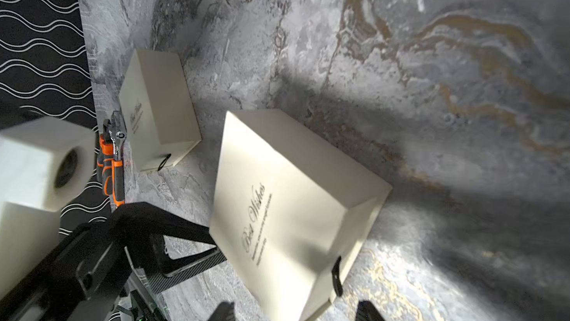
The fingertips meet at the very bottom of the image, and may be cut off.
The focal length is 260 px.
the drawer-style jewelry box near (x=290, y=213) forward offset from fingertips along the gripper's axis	0.03 metres.
